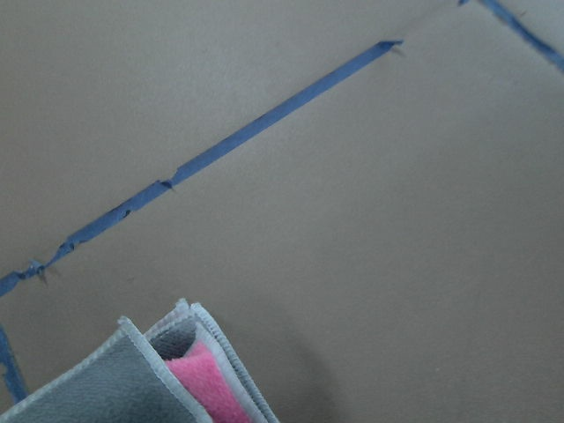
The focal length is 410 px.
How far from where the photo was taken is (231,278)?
244 millimetres

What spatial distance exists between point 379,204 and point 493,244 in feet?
0.230

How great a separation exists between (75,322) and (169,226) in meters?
0.077

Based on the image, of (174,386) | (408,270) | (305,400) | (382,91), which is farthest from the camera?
(382,91)

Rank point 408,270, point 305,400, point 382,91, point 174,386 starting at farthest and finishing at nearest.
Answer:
point 382,91 > point 408,270 > point 305,400 > point 174,386

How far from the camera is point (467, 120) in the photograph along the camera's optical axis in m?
0.274

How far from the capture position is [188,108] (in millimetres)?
288

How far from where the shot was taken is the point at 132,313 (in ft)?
0.782

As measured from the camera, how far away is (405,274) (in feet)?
0.789

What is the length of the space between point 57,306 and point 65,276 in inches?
0.71

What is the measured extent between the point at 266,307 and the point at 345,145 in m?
0.117

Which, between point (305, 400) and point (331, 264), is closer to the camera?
point (305, 400)

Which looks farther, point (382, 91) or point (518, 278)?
point (382, 91)

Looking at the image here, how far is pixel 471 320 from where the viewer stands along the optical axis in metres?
0.229

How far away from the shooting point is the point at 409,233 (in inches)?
9.82

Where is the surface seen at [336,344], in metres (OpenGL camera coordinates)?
(0.030, -0.072, -0.228)

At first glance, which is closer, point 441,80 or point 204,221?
point 204,221

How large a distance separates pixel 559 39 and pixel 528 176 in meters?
0.118

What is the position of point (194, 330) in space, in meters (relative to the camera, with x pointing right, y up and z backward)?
(-0.047, -0.063, -0.219)

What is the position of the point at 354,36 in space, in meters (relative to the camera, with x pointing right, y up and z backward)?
(0.053, 0.131, -0.303)

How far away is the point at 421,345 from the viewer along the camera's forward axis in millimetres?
226

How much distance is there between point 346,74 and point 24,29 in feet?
0.838

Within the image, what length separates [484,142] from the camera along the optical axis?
0.268 metres
